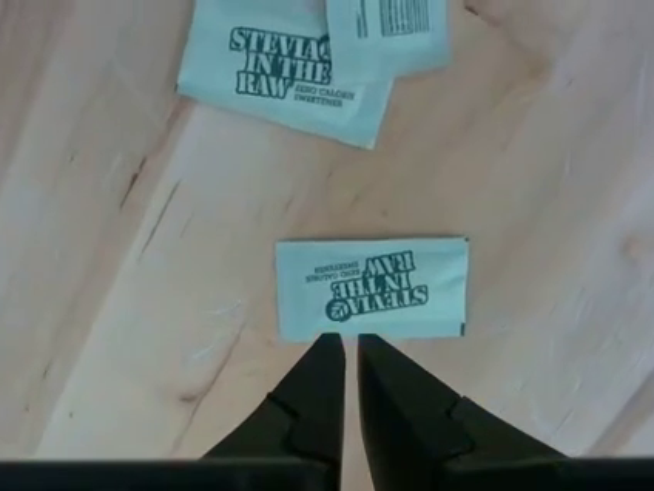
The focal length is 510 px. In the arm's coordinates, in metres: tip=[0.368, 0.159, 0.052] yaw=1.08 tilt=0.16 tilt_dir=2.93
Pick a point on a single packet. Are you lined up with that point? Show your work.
Single packet: pixel (372, 289)
Where the gripper would land: (349, 296)
Error right in the image ≈ 0.008 m
Error up in the image ≈ 0.003 m
Image right, in the arm's axes = (cos(yaw), sin(yaw)) = (cos(1.08), sin(1.08)) = (0.471, 0.882)
Image up, in the arm's axes = (-sin(yaw), cos(yaw)) = (-0.882, 0.471)
Move = error right × image right + error up × image up = 0.008 × (0.471, 0.882) + 0.003 × (-0.882, 0.471) = (0.001, 0.008) m
New position = tip + move = (0.368, 0.159) + (0.001, 0.008) = (0.369, 0.167) m
Distance to move = √(0.001² + 0.008²) = 0.008 m
Lined up (within 0.02 m)? 0.008 < 0.02, so yes
